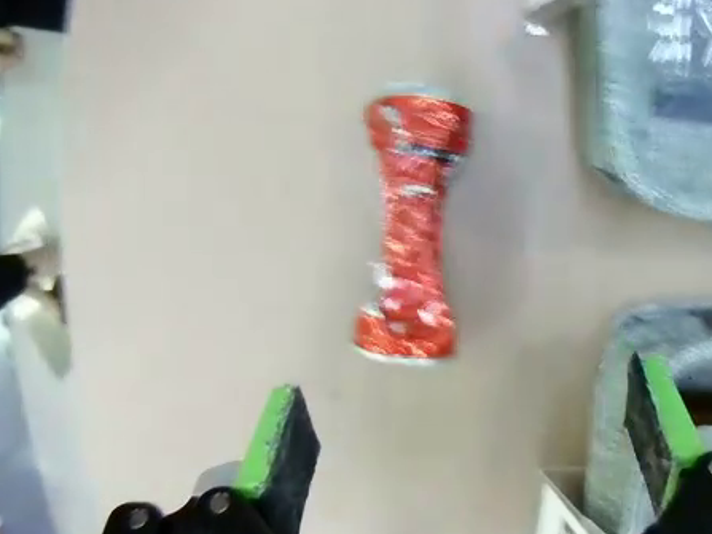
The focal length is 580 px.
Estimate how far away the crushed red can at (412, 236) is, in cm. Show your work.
Real span ≈ 12.1 cm
Opposite edges: (406, 363), (419, 89)
Span in the image = √((419 - 406)² + (363 - 89)²) = 274 px
Distance from the camera = focal length × real span / span in the image = 580 × 12.1 / 274 = 25.6 cm
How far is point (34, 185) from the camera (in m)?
1.21
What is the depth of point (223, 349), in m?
0.31
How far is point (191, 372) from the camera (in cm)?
31.7
